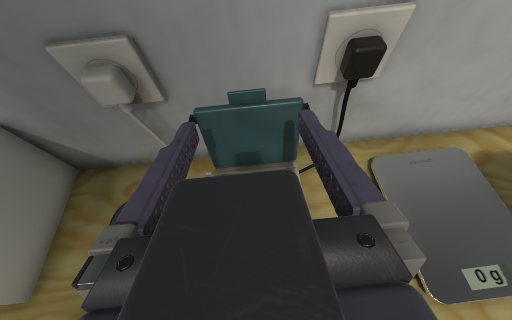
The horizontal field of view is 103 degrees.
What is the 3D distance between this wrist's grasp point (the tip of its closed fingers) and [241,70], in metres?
0.118

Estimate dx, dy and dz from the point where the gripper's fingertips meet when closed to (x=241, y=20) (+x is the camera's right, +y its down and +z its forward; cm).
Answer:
(-0.7, -10.9, 3.7)

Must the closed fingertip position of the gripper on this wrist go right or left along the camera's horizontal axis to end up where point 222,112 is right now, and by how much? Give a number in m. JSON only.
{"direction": "left", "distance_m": 0.029}

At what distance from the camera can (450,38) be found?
0.779ft

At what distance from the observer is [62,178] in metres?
0.380

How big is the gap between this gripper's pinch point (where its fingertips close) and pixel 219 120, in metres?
0.074

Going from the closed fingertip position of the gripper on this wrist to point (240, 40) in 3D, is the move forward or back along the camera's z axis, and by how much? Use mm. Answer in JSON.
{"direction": "forward", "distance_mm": 54}

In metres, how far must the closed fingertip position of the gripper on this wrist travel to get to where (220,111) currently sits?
0.068

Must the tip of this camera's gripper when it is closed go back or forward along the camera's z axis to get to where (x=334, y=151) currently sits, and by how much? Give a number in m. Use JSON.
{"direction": "back", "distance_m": 0.057}

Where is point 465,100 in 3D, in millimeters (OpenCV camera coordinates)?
(338, -96, 333)

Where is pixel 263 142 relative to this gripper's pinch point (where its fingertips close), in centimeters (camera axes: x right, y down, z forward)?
(1.6, 0.6, 9.6)

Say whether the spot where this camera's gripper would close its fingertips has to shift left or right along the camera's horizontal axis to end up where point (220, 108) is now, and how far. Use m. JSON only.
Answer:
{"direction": "left", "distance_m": 0.031}

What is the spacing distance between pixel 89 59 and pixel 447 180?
523 mm

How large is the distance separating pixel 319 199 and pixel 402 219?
0.295 meters

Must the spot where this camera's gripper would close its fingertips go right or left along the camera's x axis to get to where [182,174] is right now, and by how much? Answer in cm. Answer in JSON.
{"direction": "left", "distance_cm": 3.8}

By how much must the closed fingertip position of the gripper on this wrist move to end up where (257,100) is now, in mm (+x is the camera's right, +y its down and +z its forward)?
(9, -36, 54)

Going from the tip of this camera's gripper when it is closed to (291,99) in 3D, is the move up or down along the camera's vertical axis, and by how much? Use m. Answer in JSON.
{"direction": "up", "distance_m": 0.037}

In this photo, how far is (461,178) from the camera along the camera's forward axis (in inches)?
13.40

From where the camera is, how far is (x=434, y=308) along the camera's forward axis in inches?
10.82

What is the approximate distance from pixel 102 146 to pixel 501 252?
63.0 centimetres
